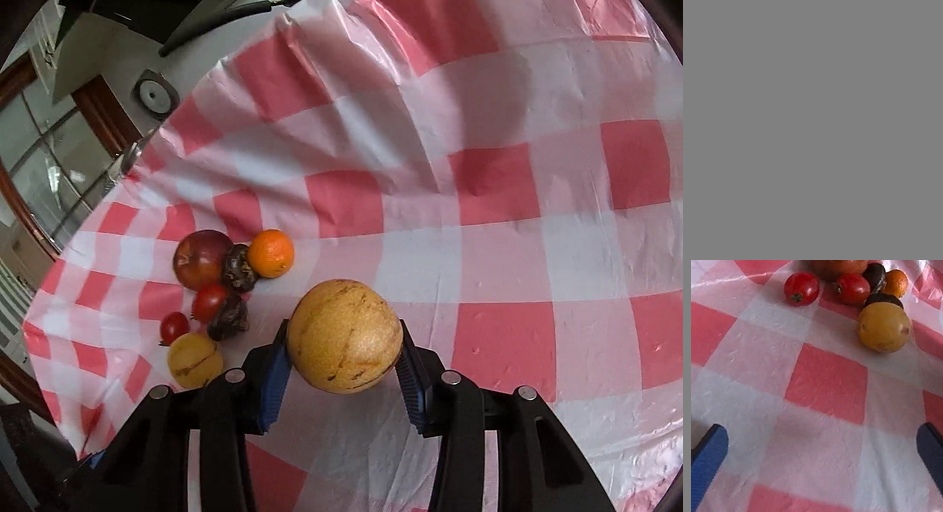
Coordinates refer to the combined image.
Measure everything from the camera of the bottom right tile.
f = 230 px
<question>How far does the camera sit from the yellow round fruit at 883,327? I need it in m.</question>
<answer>Approximately 0.177 m.</answer>
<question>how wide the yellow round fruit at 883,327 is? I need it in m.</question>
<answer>Approximately 0.044 m.</answer>
